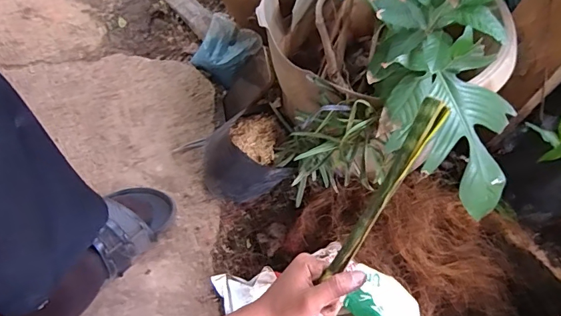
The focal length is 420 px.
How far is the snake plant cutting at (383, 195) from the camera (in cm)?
41.6
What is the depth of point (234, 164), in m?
0.66
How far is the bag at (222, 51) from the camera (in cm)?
88.2
